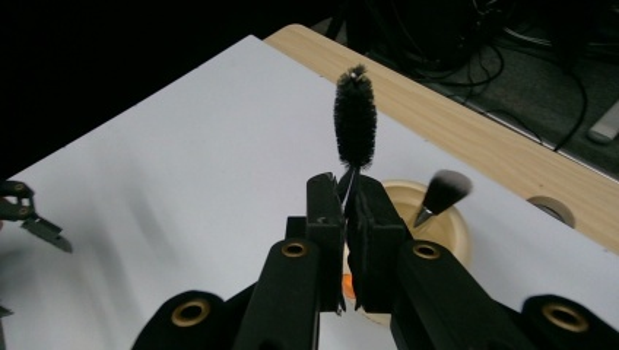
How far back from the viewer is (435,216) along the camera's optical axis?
0.759ft

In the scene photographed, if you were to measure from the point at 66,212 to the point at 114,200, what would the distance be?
0.234 ft

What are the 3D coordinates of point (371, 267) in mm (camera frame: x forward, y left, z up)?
(78, -15, -23)

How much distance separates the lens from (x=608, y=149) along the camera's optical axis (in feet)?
3.419

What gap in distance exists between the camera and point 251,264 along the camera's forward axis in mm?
342

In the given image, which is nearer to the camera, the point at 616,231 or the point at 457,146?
the point at 616,231

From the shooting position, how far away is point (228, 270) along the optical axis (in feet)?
1.123

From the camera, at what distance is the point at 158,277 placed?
0.353 metres

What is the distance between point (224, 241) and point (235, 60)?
1.131 feet

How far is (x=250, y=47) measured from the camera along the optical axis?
0.578 m

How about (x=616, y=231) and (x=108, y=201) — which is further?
(x=108, y=201)

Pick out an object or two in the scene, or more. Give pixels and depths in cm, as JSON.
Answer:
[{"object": "black bristled bottle brush", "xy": [355, 115], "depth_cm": 9.1}]

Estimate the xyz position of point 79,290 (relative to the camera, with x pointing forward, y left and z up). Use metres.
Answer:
(0.361, 0.263, -0.133)

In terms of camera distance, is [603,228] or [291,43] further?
[291,43]

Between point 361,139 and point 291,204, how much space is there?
28.7cm

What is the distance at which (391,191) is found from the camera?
0.859ft

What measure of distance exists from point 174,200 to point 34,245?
0.627 feet

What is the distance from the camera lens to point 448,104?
1.465 ft
